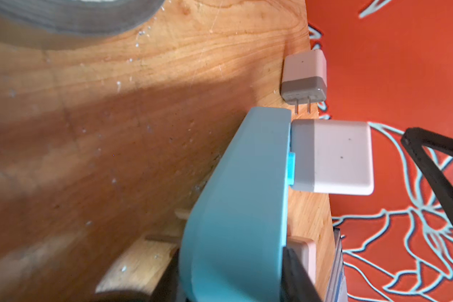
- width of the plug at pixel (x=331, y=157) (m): 0.052
